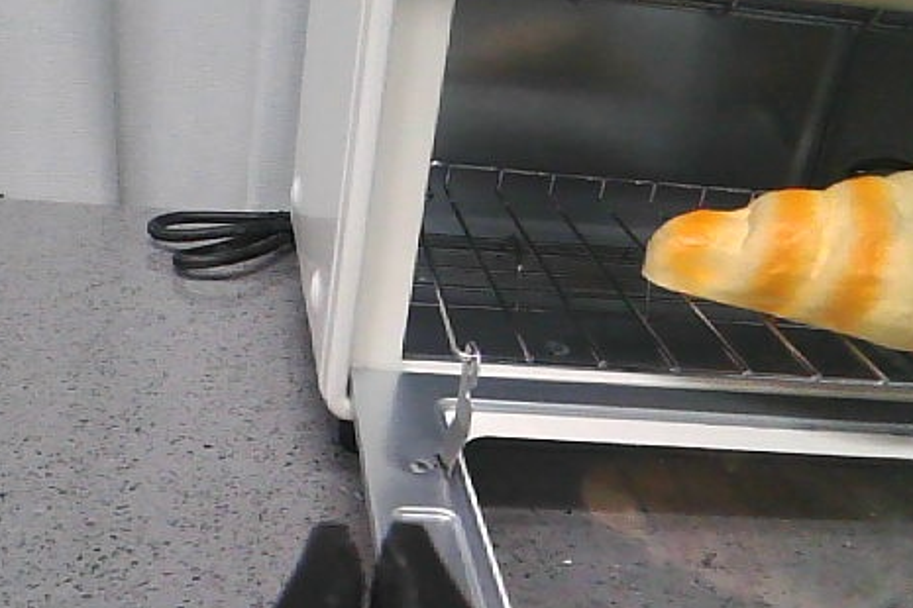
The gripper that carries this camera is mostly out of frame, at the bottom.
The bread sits 25.6 cm from the gripper's fingertips.
